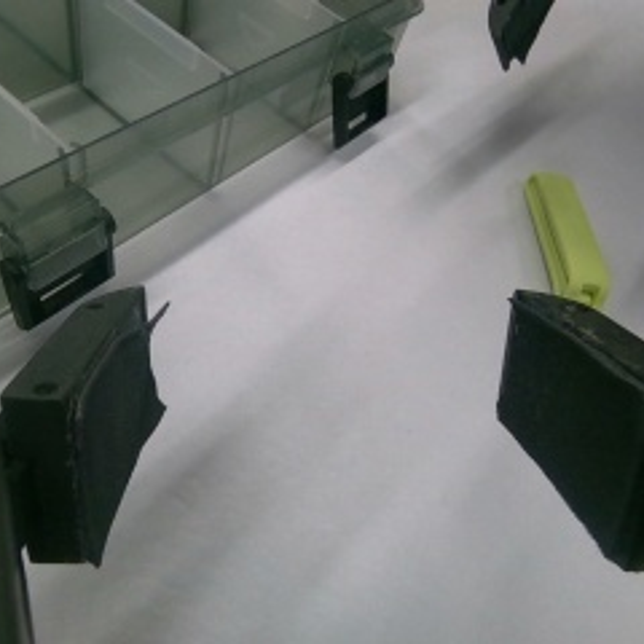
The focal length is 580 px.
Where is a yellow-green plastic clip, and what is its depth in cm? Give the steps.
Position in the image: (575, 261)
Endpoints: (543, 247), (592, 233)
Span in the image = √((592 − 543)² + (247 − 233)²) = 51 px
Physical span ≈ 1.6 cm
Depth = focal length × physical span ÷ span in the image = 580 × 1.6 ÷ 51 = 18.2 cm
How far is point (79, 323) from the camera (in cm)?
8.8
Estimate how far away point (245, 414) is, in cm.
14.3
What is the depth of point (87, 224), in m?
0.127
